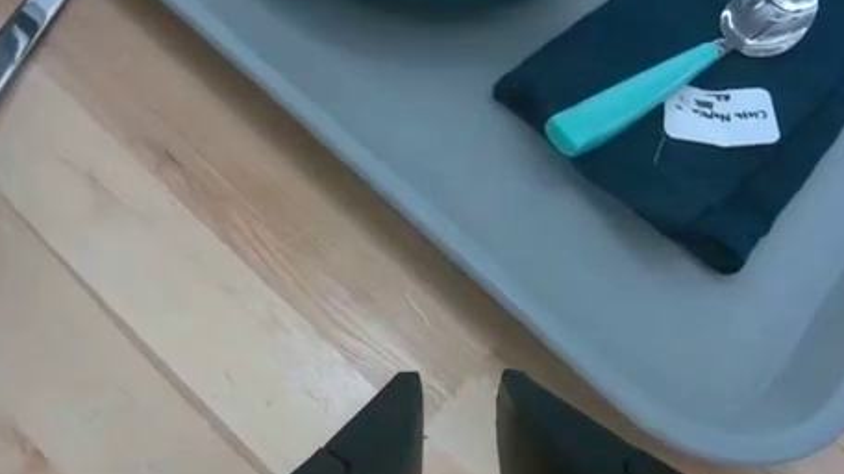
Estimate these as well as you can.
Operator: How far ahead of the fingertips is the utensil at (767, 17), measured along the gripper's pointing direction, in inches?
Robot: 9.2 in from the fingertips.
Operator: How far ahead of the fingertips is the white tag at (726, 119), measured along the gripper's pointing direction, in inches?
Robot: 7.4 in from the fingertips.
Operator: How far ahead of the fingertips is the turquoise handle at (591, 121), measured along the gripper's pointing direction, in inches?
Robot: 6.3 in from the fingertips.
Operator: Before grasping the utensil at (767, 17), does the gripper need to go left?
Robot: no
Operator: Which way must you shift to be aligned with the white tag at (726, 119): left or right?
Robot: The answer is right.
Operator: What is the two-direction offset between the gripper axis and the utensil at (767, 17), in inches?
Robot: It's 6.8 in right and 3.1 in up.
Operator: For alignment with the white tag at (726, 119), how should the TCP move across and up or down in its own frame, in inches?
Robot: Go 5.4 in right and 1.3 in up.
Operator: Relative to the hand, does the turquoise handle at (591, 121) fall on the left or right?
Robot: Right, no doubt.
